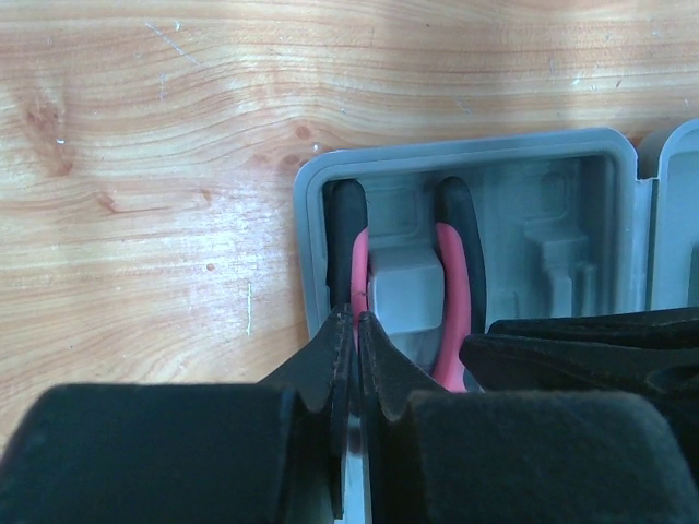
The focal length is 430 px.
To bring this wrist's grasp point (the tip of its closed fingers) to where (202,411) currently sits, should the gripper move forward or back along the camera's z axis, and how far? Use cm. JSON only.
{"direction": "back", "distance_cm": 11.6}

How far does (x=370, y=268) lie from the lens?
0.157 metres

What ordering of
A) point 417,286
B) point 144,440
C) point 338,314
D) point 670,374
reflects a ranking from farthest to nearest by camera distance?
point 417,286 > point 338,314 > point 670,374 > point 144,440

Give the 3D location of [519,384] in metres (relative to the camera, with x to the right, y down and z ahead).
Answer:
(0.049, 0.036, 0.128)

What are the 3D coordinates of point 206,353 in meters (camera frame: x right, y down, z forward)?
(-0.061, 0.036, 0.175)

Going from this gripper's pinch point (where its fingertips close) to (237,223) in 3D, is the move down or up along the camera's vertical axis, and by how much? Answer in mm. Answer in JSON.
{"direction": "up", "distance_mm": 35}

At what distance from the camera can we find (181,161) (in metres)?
0.159

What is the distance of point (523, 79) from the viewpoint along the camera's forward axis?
163 mm

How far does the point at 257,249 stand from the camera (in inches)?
6.62

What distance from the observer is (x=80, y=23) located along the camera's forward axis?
0.146 m

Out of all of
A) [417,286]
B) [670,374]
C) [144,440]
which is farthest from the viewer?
[417,286]

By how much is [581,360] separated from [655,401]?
2.2 cm

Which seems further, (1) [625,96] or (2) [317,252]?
(1) [625,96]

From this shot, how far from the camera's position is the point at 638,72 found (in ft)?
0.547

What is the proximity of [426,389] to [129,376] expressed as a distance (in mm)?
144

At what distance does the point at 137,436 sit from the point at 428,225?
0.471 feet

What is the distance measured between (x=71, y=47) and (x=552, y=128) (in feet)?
0.591

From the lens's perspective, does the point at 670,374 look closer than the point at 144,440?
No

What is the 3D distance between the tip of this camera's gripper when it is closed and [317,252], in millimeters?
26

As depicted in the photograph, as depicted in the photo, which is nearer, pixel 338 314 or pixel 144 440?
pixel 144 440

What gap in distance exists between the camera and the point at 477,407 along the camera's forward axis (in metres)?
0.034

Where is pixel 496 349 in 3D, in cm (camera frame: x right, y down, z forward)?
(4.4, 2.6, 13.3)

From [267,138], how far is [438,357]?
0.352ft

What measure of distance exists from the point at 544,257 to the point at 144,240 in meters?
0.156

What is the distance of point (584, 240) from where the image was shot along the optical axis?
0.167 meters

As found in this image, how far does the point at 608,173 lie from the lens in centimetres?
15.2

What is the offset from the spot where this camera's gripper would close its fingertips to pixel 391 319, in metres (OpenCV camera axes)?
(0.014, 0.001, 0.007)
